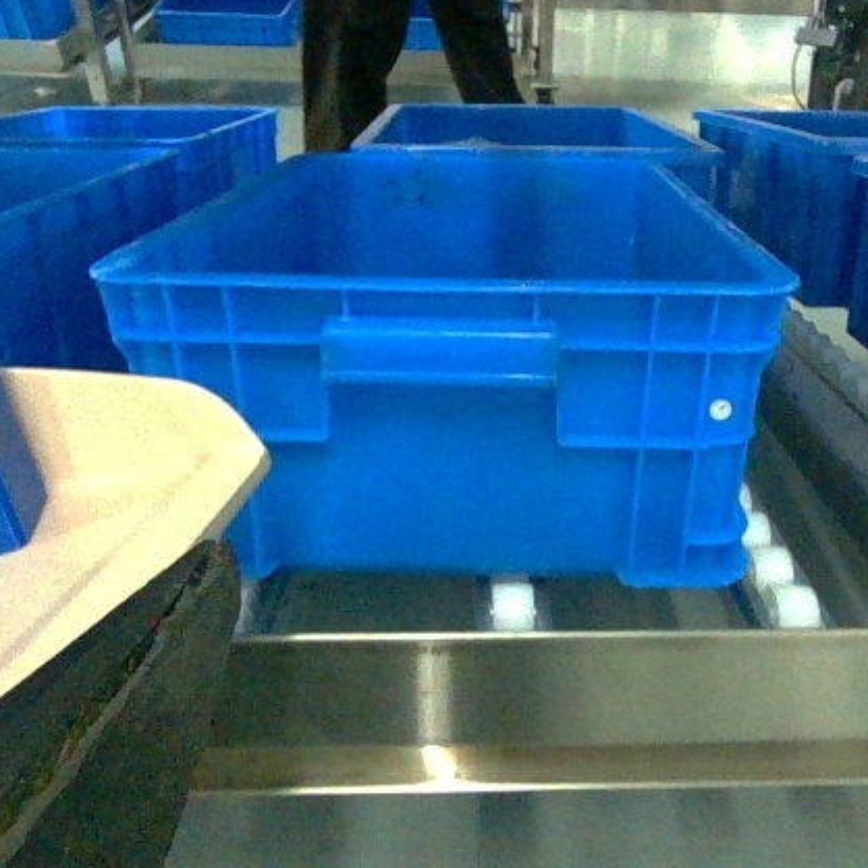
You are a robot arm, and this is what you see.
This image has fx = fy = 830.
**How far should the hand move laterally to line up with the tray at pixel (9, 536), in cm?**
left: 17.0 cm

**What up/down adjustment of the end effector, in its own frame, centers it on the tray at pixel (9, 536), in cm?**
down: 10.7 cm

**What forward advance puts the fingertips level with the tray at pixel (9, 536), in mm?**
about 129 mm

